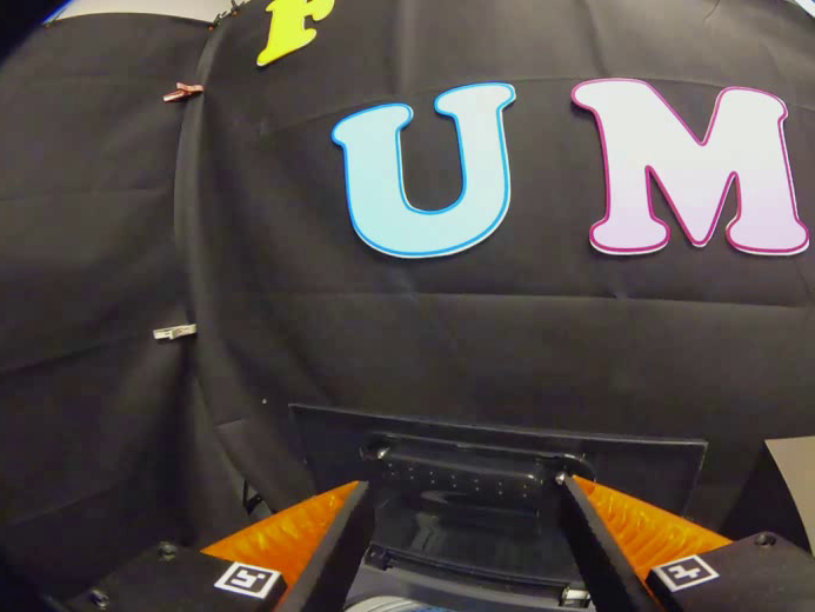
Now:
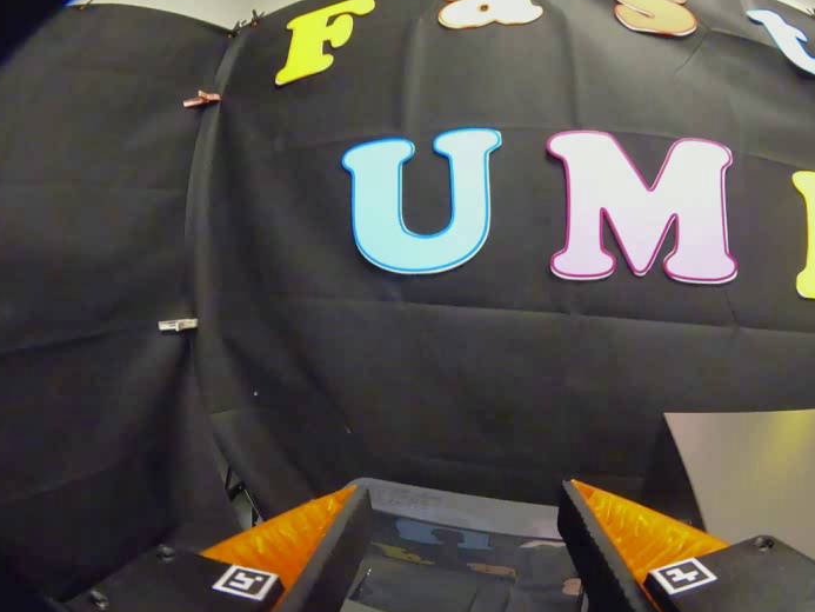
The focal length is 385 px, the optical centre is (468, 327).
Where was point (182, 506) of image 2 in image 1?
[201, 524]
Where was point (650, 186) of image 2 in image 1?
[701, 140]
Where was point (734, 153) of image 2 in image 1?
[787, 105]
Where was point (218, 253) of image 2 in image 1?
[211, 251]
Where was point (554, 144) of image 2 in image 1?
[580, 94]
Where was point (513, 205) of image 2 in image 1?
[536, 169]
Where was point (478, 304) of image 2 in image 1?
[504, 290]
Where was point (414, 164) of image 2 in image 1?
[414, 129]
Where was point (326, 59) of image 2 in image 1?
[308, 33]
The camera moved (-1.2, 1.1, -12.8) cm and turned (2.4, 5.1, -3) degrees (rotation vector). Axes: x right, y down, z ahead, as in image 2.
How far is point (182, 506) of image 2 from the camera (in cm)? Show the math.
Same point in image 1: (201, 524)
Lens distortion: too large to triangulate
Depth: about 77.1 cm
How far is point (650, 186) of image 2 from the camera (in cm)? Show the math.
Same point in image 1: (701, 140)
Lens distortion: too large to triangulate
Depth: about 58.5 cm
